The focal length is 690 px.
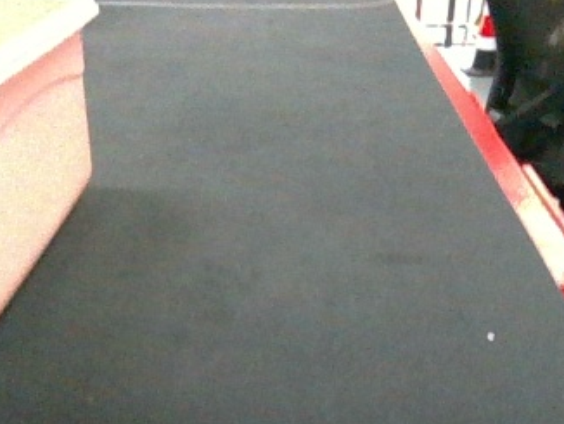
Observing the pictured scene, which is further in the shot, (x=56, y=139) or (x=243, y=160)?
(x=243, y=160)

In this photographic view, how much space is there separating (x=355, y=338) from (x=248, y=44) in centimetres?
84.7

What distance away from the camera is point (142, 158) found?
67.6 cm

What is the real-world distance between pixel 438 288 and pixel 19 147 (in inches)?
10.43

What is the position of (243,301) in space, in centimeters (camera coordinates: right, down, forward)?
(-2.4, 5.6, 42.6)

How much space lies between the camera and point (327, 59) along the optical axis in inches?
41.79

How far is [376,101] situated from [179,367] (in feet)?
1.845

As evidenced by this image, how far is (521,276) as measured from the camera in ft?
1.485

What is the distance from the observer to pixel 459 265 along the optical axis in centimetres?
46.7

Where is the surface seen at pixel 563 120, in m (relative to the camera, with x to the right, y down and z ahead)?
(0.683, -0.221, 1.702)

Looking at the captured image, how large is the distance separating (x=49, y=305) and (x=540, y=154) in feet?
5.212

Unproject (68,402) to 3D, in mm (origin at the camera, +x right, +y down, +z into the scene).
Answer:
(-108, 97, 345)

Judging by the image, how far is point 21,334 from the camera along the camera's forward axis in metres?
0.394

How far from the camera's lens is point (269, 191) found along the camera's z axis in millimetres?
599

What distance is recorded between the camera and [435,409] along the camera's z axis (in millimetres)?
337

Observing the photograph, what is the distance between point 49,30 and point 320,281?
0.723ft

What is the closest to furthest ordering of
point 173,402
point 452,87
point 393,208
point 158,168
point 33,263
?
point 173,402, point 33,263, point 393,208, point 158,168, point 452,87

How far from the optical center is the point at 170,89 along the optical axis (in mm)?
914

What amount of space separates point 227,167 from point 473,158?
0.235 m

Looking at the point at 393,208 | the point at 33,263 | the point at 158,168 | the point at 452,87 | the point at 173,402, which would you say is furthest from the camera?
the point at 452,87

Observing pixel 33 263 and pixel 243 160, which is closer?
pixel 33 263

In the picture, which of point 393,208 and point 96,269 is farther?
point 393,208

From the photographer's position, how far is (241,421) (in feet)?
1.095
